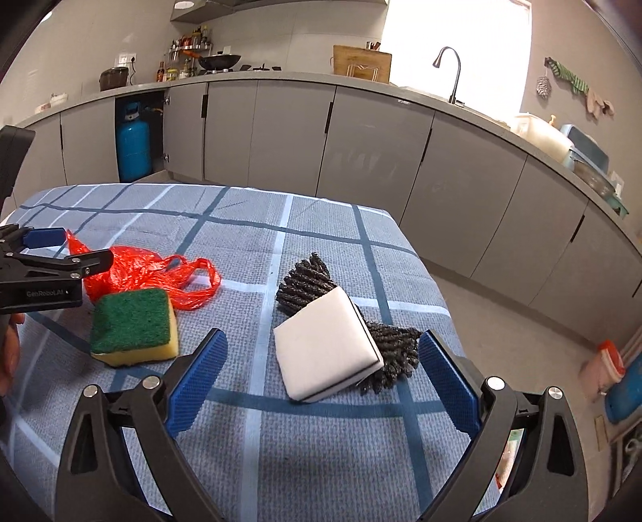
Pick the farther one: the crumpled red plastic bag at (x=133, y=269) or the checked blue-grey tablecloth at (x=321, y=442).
The crumpled red plastic bag lies farther out.
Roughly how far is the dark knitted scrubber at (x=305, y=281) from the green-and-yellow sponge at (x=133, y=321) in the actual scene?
Around 0.133 m, point to point.
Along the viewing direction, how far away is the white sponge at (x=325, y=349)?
I'd say 0.135 m.
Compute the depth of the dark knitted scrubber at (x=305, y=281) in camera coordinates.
The dark knitted scrubber at (x=305, y=281) sits about 0.187 m away.
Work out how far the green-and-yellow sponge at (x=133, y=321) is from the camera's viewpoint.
Looks like 0.131 m.
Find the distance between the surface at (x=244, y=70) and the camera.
The depth is 1.124 m.
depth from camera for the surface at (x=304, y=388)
I'd say 0.129 m.
